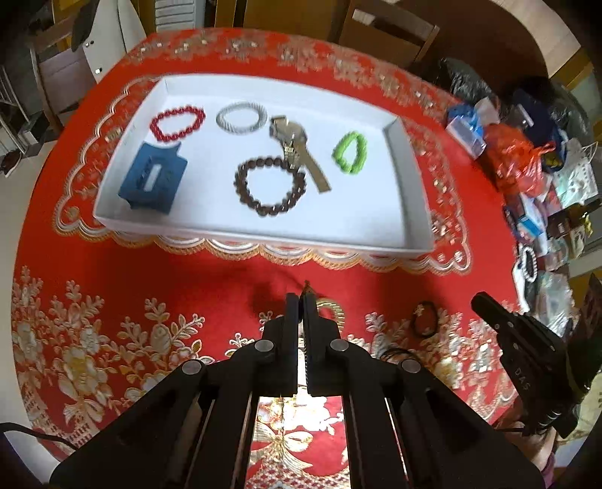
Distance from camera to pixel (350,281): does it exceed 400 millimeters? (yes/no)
No.

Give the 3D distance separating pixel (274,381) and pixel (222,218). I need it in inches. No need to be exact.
6 inches.

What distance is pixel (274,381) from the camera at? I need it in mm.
69 millimeters.

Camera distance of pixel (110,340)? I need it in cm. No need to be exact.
14 centimeters.

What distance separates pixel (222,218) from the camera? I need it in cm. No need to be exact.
19 centimeters.

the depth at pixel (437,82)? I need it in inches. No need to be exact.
22 inches.

